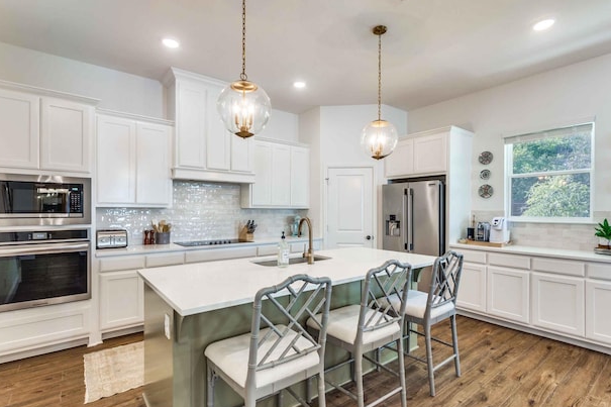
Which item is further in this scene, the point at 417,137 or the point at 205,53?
the point at 417,137

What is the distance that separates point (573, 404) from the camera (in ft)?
7.08

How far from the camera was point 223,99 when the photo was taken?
207 centimetres

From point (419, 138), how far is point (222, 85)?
9.12 ft

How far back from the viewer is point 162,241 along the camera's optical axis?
386cm

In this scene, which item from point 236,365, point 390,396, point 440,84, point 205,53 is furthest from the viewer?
point 440,84

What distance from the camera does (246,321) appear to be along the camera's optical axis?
1.89m

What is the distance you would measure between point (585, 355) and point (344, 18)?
3783 millimetres

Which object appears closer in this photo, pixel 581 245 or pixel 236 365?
pixel 236 365

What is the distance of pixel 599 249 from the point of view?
308cm

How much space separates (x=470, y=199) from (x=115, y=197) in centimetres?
450

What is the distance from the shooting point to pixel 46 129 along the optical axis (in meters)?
2.91

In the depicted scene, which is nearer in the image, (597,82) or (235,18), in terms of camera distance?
(235,18)

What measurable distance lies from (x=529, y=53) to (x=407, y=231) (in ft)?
7.99

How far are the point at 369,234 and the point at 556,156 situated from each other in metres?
2.56

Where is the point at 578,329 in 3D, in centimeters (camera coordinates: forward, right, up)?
(301, 266, -123)

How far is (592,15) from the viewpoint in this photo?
2.62 metres

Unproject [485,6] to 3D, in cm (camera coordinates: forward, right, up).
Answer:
(252, 144, 158)

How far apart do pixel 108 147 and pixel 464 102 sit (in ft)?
15.2

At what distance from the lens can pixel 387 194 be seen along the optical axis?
4.62 meters

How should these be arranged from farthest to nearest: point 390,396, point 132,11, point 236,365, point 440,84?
point 440,84
point 132,11
point 390,396
point 236,365

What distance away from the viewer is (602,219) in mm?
3292

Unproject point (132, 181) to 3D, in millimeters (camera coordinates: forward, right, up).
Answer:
(3591, -1937, 248)
